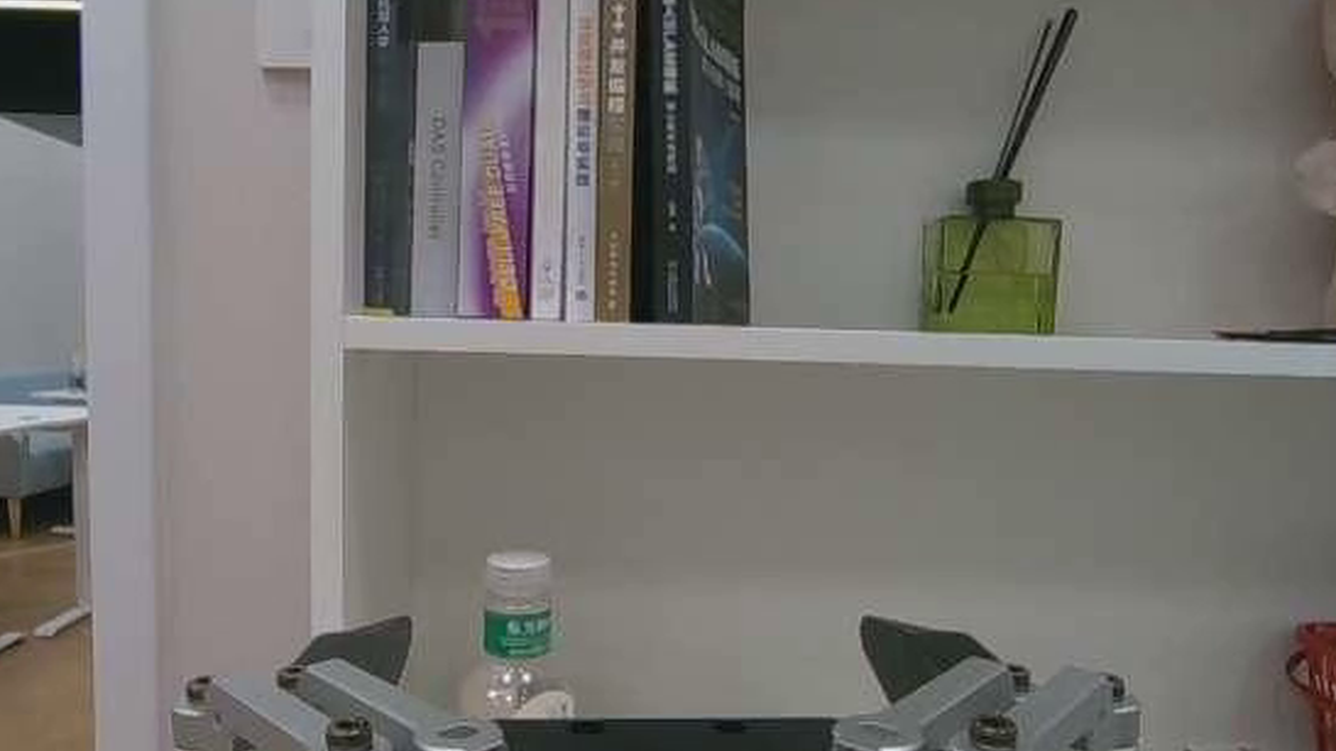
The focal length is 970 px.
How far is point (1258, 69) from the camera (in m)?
0.750
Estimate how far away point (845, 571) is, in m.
0.786
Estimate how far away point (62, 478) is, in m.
4.861
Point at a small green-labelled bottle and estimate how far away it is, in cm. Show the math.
Pixel: (989, 260)
Edge pixels: (923, 253), (1057, 258)
Size in the image = sqrt((1057 - 923)^2 + (258 - 253)^2) = 134 px
True size: about 9.9 cm
Distance = focal length * true size / size in the image = 970 * 9.9 / 134 = 71.7 cm
